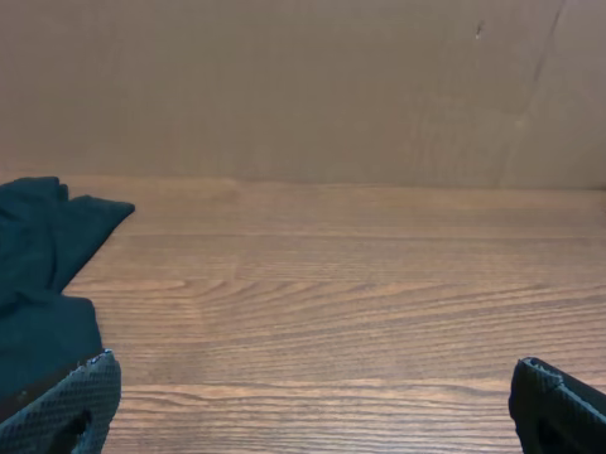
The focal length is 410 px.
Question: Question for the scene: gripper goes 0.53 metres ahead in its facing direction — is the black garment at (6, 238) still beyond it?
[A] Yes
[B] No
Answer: B

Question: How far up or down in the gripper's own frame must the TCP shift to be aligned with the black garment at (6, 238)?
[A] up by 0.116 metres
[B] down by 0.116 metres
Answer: B

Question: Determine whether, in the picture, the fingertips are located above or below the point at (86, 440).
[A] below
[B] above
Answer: B

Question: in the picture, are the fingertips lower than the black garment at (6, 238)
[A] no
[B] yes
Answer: B

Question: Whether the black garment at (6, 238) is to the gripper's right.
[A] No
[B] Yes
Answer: A

